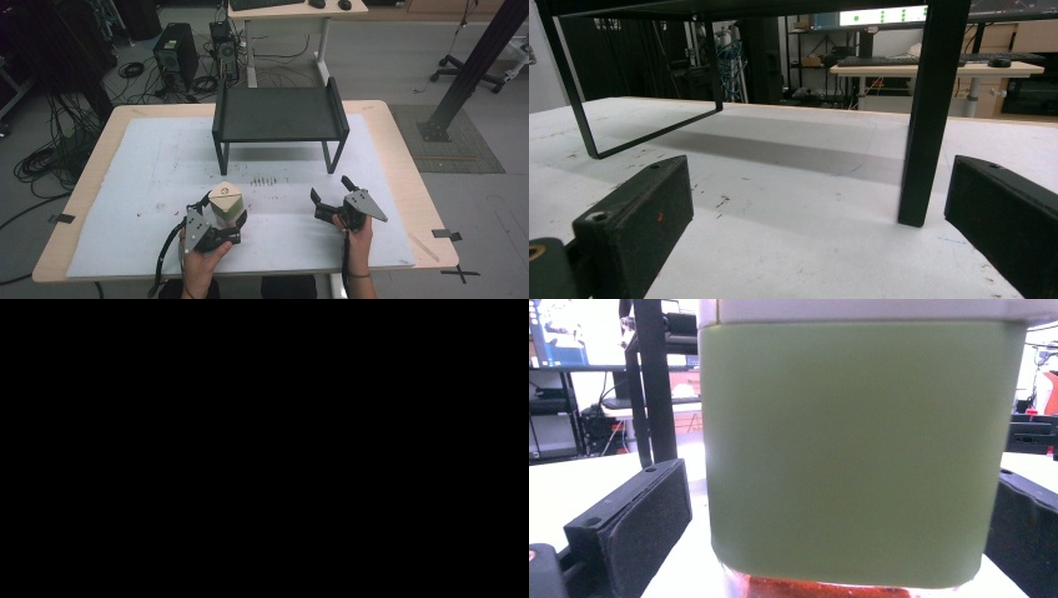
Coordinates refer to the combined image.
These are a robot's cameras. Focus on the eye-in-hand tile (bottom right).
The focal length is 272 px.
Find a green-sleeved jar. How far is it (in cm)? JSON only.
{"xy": [850, 454], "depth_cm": 4.5}
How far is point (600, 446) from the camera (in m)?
2.347
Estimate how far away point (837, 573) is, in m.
0.043
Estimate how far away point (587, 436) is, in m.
2.344
